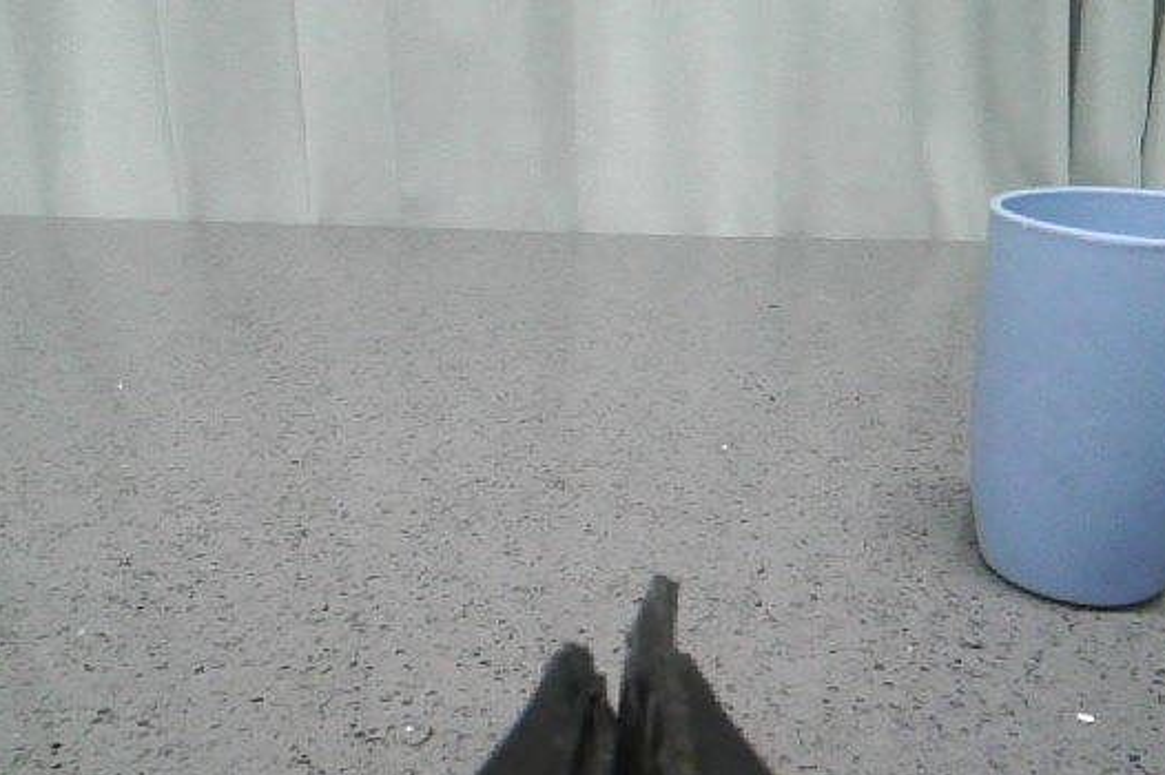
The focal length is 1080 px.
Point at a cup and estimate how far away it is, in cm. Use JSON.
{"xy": [1119, 388], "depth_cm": 27.2}
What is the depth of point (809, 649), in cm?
28.5
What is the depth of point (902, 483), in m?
0.39
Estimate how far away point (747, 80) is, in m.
0.73
